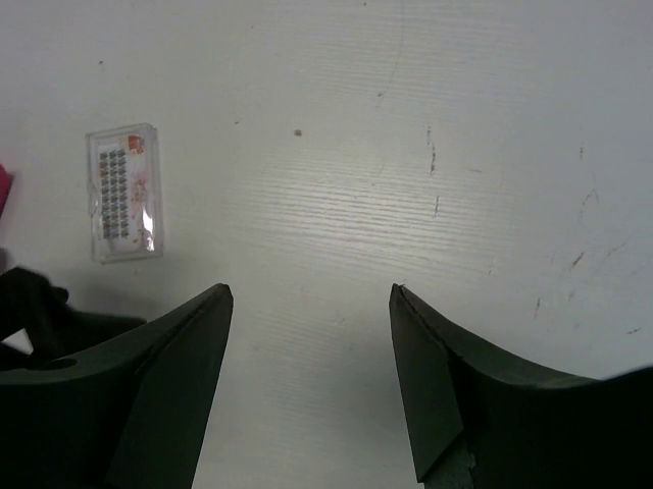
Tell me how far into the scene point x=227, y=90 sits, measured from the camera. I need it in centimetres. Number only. 34.6
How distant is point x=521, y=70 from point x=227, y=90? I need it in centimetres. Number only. 24.0
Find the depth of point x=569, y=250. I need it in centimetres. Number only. 28.8
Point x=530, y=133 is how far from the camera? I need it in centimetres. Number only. 29.8
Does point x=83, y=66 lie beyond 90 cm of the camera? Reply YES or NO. NO
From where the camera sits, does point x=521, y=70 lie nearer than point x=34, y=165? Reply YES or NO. YES
